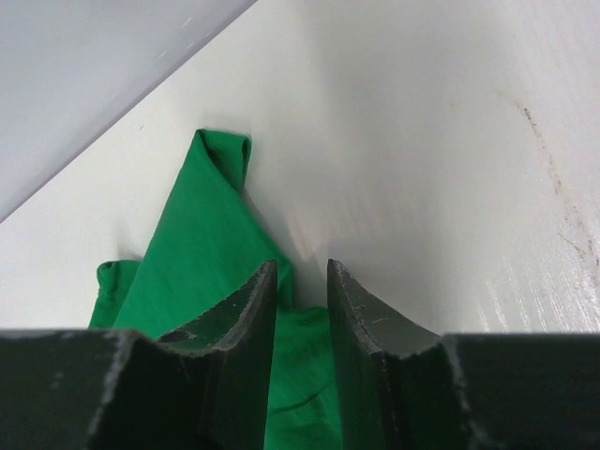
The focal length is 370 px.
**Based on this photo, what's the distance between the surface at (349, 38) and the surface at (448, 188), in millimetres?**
Roughly 73 millimetres

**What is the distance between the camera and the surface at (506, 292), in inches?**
Roughly 4.9 inches

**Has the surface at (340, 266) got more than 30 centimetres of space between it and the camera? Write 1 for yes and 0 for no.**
0

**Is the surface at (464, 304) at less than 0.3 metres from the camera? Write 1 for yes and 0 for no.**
1

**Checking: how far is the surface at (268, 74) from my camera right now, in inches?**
Roughly 6.7 inches

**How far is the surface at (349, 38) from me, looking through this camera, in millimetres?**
Roughly 149 millimetres

